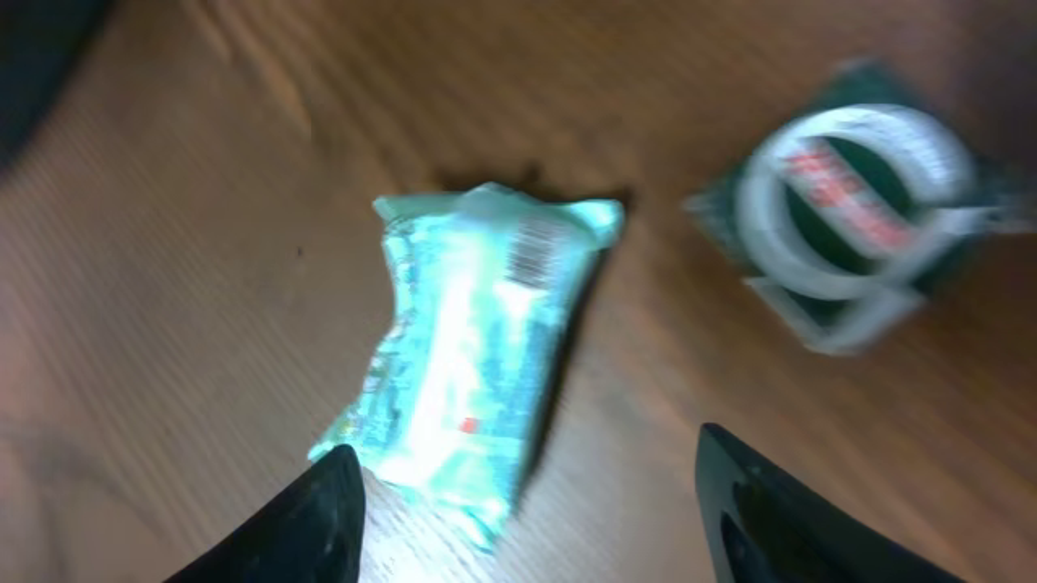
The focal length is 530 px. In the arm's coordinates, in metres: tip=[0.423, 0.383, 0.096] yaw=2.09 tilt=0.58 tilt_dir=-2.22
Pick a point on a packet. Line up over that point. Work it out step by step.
Packet: pixel (491, 251)
Going straight down, the gripper lands at: (583, 413)
Gap right in the image ≈ -0.023 m
Gap up in the image ≈ 0.054 m
Image right, in the arm's axes = (cos(yaw), sin(yaw)) = (cos(2.09), sin(2.09)) = (-0.496, 0.868)
Image up, in the arm's axes = (-sin(yaw), cos(yaw)) = (-0.868, -0.496)
Move = gap right × image right + gap up × image up = -0.023 × (-0.496, 0.868) + 0.054 × (-0.868, -0.496) = (-0.035, -0.047) m
Target = tip + move = (0.423, 0.383) + (-0.035, -0.047) = (0.388, 0.336) m
Distance to move = √((-0.035)² + (-0.047)²) = 0.059 m
Lined up before moving (within 0.02 m)? 0.059 ≥ 0.02, so no
